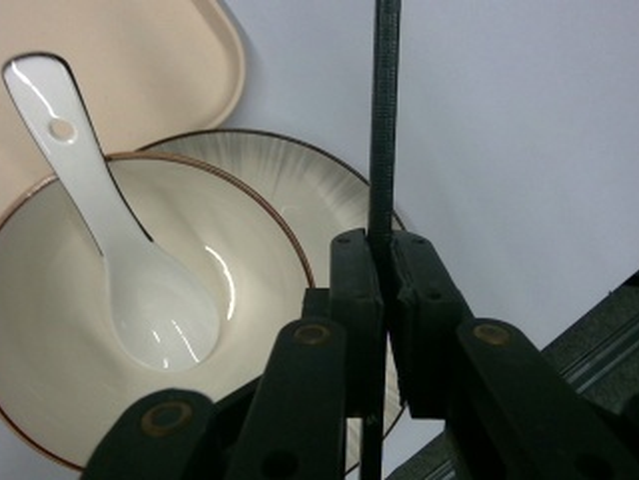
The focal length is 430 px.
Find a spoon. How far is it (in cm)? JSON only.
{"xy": [166, 325], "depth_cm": 19.2}
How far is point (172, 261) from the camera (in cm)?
17.5
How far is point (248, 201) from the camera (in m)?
0.154
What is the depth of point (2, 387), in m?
0.146
